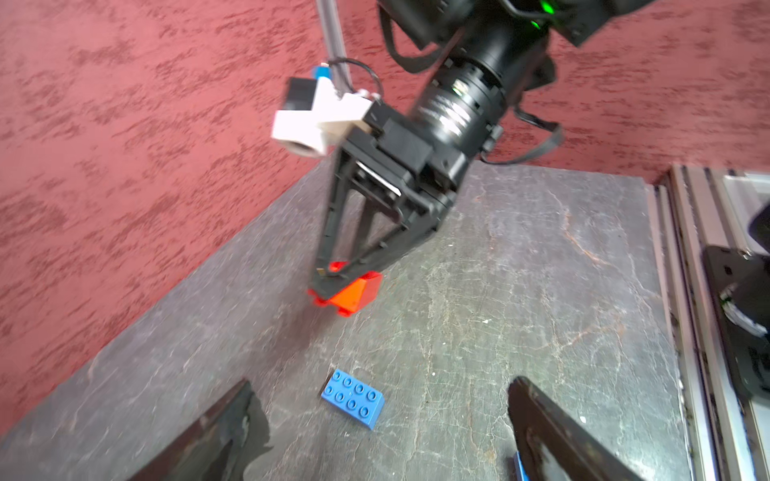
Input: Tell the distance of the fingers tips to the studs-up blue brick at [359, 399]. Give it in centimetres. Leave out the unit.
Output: 22.9
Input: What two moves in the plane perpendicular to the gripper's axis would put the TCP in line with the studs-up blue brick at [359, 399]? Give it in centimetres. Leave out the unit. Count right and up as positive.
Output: -2.5, -19.0
